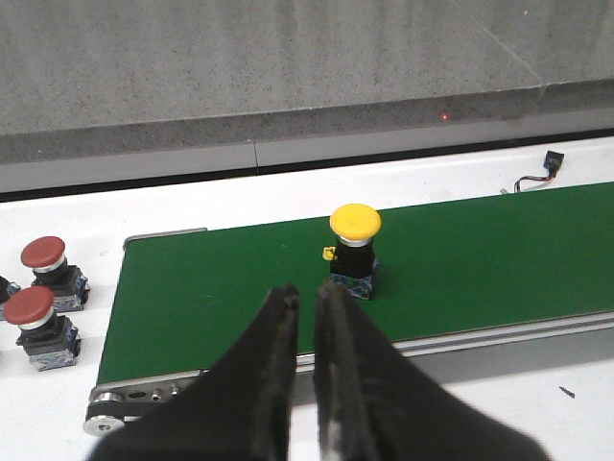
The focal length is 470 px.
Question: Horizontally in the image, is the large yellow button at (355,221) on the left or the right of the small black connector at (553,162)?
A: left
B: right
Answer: A

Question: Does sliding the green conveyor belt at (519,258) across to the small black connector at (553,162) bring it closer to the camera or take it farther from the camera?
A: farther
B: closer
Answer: A

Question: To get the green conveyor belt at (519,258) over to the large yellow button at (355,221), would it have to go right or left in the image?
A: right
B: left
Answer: B

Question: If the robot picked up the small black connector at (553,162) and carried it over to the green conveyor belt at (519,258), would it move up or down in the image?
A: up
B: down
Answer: B

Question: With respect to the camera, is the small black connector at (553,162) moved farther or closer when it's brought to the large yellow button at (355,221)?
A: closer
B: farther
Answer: A

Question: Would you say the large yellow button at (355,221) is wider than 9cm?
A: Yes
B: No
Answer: B

